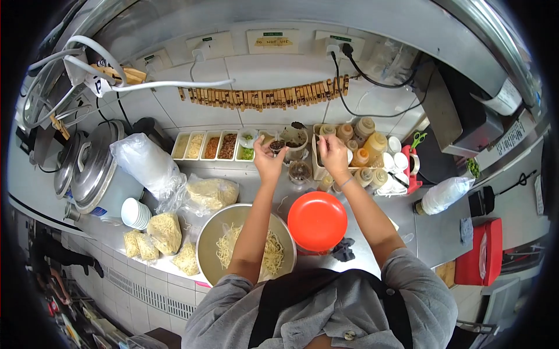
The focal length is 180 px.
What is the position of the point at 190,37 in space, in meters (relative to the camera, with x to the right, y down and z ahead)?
(-0.228, -0.335, 0.296)

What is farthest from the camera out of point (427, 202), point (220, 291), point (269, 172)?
point (427, 202)

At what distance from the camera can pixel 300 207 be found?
0.48 meters

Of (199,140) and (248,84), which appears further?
(199,140)

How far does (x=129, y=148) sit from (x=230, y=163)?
0.41 meters

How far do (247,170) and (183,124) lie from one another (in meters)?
0.36

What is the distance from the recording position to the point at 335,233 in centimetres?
46.2

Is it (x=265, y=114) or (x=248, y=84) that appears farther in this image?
(x=265, y=114)

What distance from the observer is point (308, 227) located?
46.7 cm

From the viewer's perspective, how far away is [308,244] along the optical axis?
0.46 metres

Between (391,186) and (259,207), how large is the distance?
1.671ft

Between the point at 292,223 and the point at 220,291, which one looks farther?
the point at 292,223

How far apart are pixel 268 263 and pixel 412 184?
628mm

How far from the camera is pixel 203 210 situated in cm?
55.5

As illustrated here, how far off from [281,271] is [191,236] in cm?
36.0

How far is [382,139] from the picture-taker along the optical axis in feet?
1.68

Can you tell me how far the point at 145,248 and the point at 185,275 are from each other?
20.8cm

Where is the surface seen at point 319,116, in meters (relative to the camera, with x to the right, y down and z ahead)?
(0.128, -0.209, 0.607)

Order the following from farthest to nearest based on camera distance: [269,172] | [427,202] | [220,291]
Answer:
[427,202]
[269,172]
[220,291]

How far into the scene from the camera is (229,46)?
341 millimetres

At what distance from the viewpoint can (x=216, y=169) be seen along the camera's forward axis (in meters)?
0.71

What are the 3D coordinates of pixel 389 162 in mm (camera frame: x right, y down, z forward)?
(410, -47, 606)

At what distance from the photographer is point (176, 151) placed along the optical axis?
646 mm
